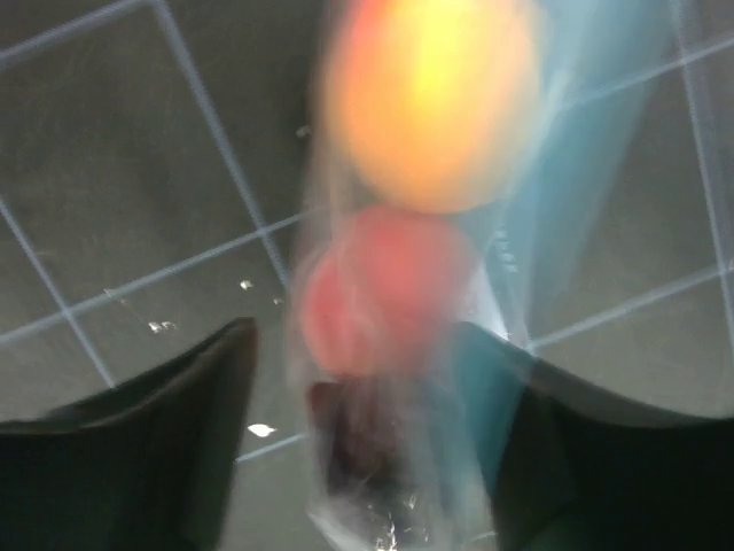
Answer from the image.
[INFO] the surface at [311, 515] observed depth (centimetres): 25.6
[INFO] 3D dist the surface at [669, 272] to the surface at [193, 72] (centimetres): 24.9
[INFO] estimated 3D distance, the surface at [670, 328] to the surface at [514, 526] (centimetres): 19.2
[INFO] the surface at [311, 515] → the surface at [588, 94] length (centimetres): 26.2
[INFO] the surface at [670, 328] depth (from camera) (centimetres): 23.9
[INFO] camera-to-surface at [514, 526] distance (centimetres): 9.9
